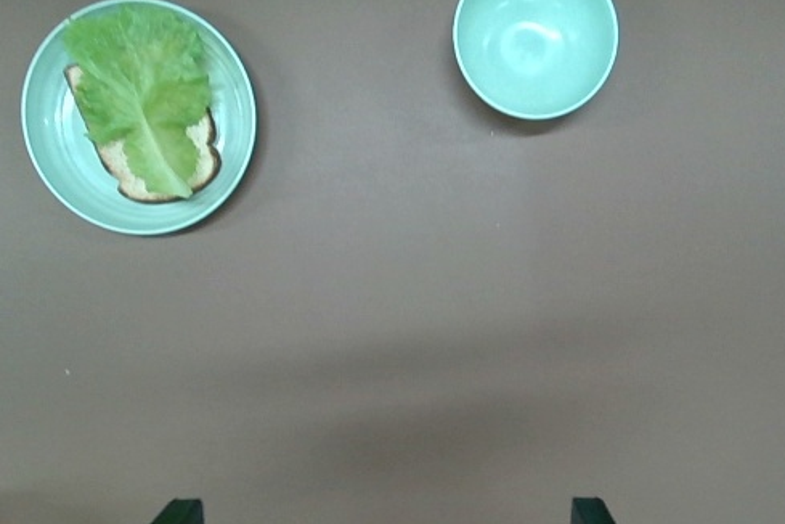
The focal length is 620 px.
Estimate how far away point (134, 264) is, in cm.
56.4
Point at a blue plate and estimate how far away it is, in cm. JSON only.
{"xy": [65, 158], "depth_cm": 54.5}
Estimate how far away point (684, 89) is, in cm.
55.9
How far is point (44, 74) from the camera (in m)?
0.537
